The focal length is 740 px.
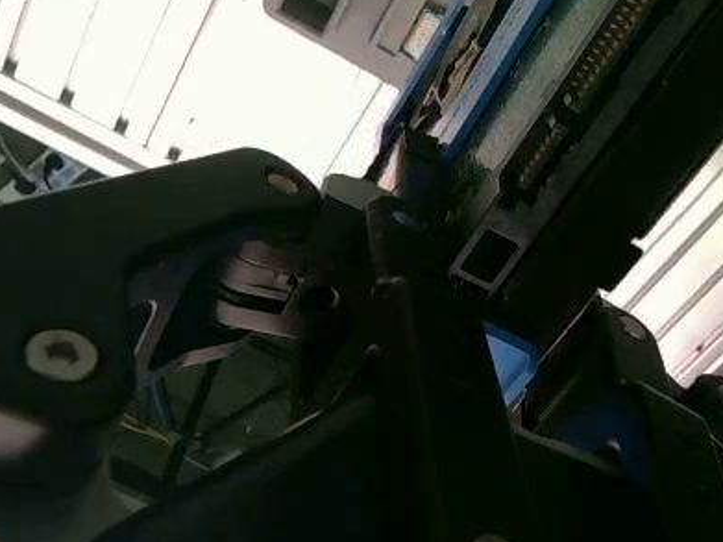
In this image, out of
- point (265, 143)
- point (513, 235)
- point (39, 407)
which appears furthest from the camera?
point (265, 143)

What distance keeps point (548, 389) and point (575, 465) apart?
1.46 inches

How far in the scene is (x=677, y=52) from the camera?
0.097m

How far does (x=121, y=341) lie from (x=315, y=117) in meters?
0.449

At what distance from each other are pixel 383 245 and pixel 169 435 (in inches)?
57.19

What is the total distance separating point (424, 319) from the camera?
9.4 centimetres

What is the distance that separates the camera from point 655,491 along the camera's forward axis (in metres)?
0.087

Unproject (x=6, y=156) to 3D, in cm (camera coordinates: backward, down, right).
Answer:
(-145.9, -22.0, -67.7)

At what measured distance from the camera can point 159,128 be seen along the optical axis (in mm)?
529

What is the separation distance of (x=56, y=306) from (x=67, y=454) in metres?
0.016

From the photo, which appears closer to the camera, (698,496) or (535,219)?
(698,496)

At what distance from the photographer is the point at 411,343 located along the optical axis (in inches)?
3.54

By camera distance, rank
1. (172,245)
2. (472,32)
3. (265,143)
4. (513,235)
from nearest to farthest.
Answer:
1. (172,245)
2. (513,235)
3. (472,32)
4. (265,143)

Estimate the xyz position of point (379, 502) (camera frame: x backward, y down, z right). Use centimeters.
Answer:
(-7.7, 2.4, 0.2)

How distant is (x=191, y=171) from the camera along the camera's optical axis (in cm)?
10.6

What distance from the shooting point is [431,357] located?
8.8 cm

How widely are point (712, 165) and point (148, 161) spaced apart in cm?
40.4

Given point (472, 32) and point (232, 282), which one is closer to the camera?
point (232, 282)

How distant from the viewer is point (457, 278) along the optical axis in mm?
116

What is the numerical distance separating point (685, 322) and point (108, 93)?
46.9 cm

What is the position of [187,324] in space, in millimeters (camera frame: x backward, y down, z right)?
(-110, 8, -25)

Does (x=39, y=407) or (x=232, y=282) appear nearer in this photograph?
(x=39, y=407)

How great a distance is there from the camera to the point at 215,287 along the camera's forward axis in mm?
112
